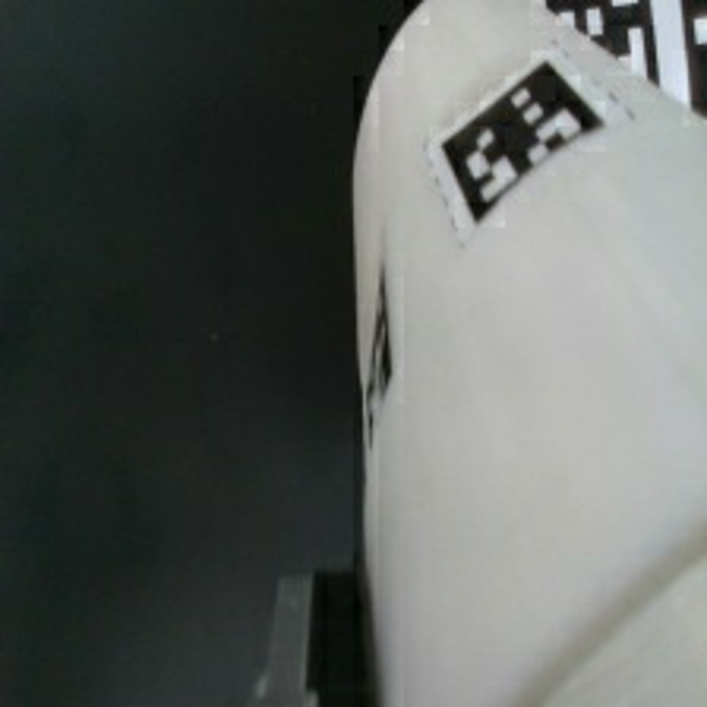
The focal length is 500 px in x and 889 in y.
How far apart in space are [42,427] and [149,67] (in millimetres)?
76

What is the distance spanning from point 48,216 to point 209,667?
100 mm

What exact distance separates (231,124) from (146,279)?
0.042m

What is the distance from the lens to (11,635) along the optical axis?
161 millimetres

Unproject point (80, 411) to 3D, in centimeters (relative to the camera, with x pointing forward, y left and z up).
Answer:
(16.6, 9.2, -1.2)

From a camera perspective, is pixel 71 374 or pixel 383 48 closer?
pixel 71 374

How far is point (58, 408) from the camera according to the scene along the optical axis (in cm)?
16.5

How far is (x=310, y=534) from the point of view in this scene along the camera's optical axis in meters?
0.179

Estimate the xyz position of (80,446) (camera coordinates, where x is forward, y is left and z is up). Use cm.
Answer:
(16.6, 9.2, -1.8)

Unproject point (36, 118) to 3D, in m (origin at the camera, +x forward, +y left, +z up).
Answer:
(0.165, 0.106, 0.043)

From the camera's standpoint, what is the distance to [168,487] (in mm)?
170

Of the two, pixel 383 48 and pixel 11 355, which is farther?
pixel 383 48

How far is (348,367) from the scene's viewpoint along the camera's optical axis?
182 mm

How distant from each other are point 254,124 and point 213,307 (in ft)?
0.130

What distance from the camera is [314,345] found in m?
0.180

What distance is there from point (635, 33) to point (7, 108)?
0.774ft

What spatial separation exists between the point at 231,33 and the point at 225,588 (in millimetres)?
110

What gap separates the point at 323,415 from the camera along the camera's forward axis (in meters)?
0.180

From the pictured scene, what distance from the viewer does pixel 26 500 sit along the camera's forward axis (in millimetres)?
162

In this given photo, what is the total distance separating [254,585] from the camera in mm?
175
